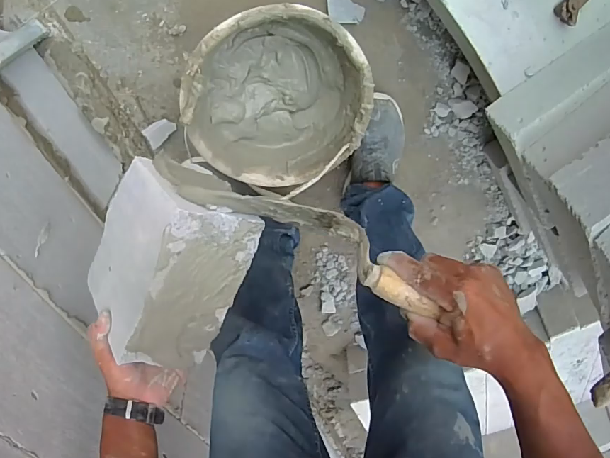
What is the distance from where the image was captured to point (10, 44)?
0.509 m

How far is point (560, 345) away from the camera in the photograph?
1.045 meters

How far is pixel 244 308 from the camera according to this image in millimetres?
755

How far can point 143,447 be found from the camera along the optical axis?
1.375ft

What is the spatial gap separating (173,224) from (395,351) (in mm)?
371

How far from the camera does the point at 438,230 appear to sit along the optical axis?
1.019 m

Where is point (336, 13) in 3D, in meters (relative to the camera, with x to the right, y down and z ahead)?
(0.071, -0.373, 0.696)

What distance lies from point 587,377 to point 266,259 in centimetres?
118.0

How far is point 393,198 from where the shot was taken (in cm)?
79.7

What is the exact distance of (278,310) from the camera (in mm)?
724

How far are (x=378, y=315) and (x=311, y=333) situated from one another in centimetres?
59.5

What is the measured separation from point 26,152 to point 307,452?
1.950ft

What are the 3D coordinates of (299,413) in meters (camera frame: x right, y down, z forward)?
(0.000, 0.259, 0.582)

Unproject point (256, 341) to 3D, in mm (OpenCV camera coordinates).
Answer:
(-69, 166, 627)

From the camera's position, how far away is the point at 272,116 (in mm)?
717

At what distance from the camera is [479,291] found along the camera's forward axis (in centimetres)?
34.8
